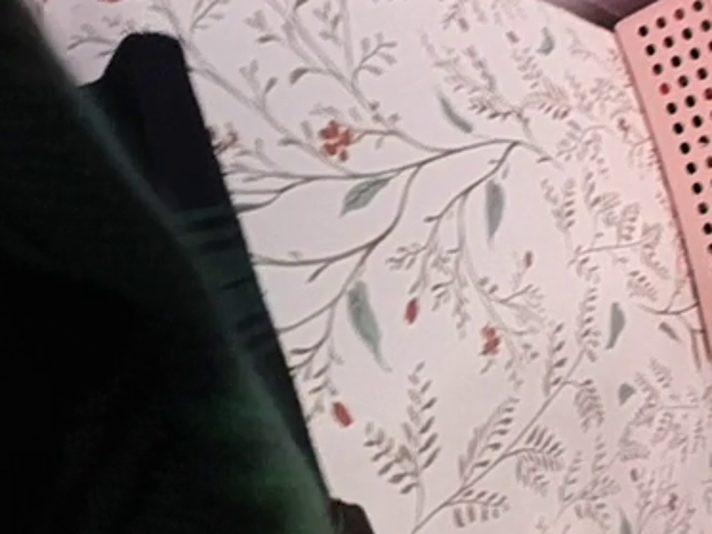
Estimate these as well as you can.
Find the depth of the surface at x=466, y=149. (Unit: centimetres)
28.2
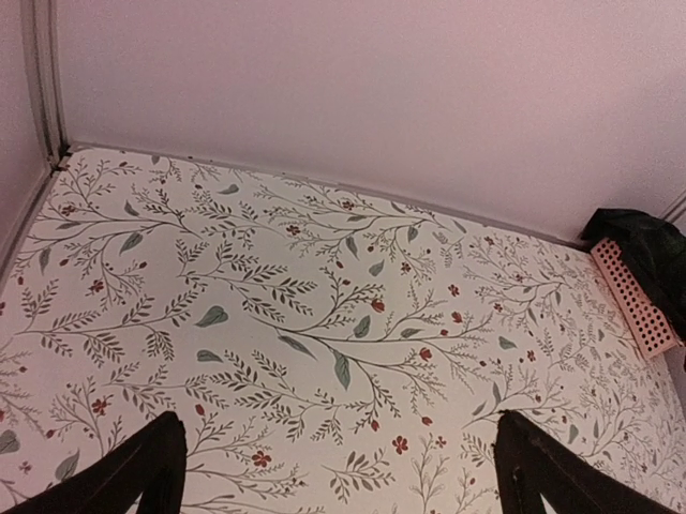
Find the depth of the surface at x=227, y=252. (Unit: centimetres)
36.5
